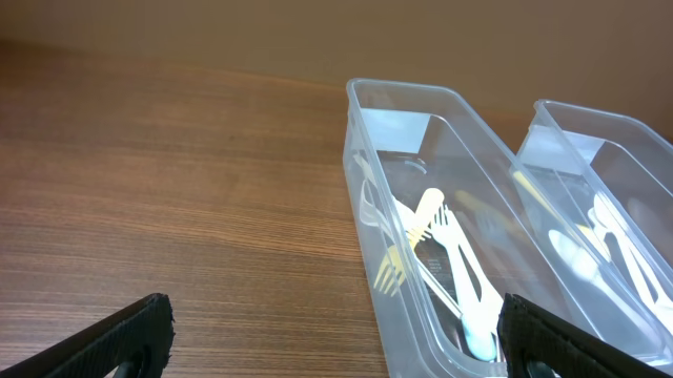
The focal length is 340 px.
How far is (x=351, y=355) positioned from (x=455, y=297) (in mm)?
107

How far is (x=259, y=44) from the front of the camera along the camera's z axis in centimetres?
56.2

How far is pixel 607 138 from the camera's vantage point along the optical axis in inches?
16.76

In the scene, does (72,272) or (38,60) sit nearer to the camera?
(72,272)

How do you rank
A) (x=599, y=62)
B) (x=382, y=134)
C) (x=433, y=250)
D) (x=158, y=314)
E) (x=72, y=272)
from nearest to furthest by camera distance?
(x=158, y=314)
(x=72, y=272)
(x=433, y=250)
(x=382, y=134)
(x=599, y=62)

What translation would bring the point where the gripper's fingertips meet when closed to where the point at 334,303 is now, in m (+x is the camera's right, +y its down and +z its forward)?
(-0.001, 0.057, 0.176)

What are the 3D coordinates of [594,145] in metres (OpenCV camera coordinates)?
(0.332, -0.058, 0.436)

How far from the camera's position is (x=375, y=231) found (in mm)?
260

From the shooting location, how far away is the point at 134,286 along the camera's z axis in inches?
10.12

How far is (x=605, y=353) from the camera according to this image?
0.062 metres

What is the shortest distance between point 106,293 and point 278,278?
0.125 m

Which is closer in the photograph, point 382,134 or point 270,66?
point 382,134

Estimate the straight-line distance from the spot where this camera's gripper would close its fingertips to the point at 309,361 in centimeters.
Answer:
16.3

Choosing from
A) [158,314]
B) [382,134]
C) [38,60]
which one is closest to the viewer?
[158,314]

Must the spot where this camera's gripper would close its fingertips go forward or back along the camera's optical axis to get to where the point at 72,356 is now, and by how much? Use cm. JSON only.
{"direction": "back", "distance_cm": 3.4}

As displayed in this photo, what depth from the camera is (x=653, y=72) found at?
0.570 metres

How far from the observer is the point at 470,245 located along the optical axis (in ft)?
1.121

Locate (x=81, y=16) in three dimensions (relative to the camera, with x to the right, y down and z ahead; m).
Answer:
(-0.409, -0.278, 0.540)

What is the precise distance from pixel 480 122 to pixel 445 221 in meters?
0.107

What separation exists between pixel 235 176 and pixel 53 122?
0.239m

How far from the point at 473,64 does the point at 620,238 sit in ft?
1.126

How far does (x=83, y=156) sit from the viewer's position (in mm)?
362

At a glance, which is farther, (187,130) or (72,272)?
(187,130)

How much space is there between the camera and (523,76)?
58.0cm

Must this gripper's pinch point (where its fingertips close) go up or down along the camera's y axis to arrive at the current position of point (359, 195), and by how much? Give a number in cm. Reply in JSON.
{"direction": "up", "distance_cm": 2.8}

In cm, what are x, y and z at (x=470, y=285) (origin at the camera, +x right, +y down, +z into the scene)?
(11.9, 8.5, 30.3)

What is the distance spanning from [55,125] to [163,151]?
0.451ft
